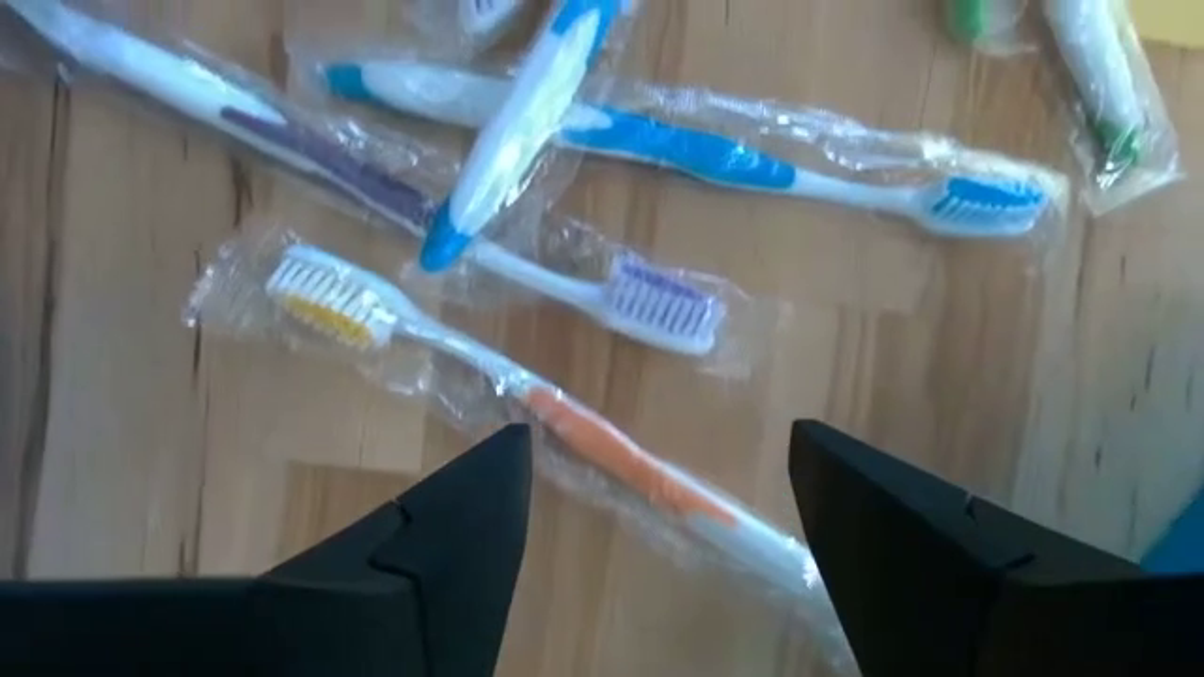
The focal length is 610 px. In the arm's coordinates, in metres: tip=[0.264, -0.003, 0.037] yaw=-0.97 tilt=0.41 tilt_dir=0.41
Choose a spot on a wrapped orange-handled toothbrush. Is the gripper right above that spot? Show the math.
Wrapped orange-handled toothbrush: pixel (612, 457)
Going straight down, the gripper lands at: (643, 419)
Offset right in the picture ≈ -0.008 m
Offset up in the picture ≈ -0.009 m
Picture right, in the arm's axes = (cos(yaw), sin(yaw)) = (cos(-0.97), sin(-0.97)) = (0.565, -0.825)
Picture up, in the arm's axes = (-sin(yaw), cos(yaw)) = (0.825, 0.565)
Move = offset right × picture right + offset up × picture up = -0.008 × (0.565, -0.825) + (-0.009) × (0.825, 0.565) = (-0.012, 0.002) m
Target = tip + move = (0.264, -0.003) + (-0.012, 0.002) = (0.252, -0.001) m
Distance to move = √((-0.012)² + 0.002²) = 0.012 m
Lined up (within 0.02 m)? 0.012 < 0.02, so yes
